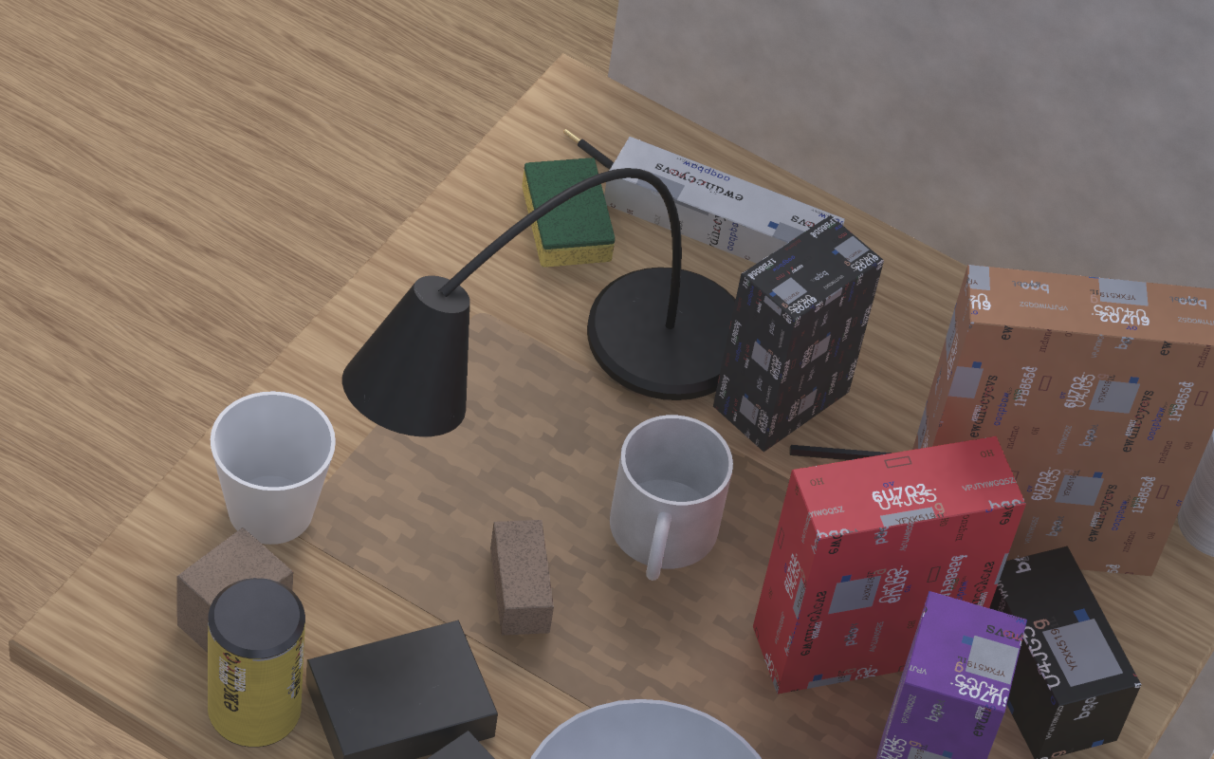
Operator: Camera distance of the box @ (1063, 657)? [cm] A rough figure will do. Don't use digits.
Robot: two hundred twenty-one centimetres
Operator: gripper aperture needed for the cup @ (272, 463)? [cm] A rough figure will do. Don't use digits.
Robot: nine centimetres
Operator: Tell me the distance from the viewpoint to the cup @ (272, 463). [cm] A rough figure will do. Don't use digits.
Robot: two hundred thirty-two centimetres
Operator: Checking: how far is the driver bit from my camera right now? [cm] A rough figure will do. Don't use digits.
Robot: two hundred thirty-nine centimetres
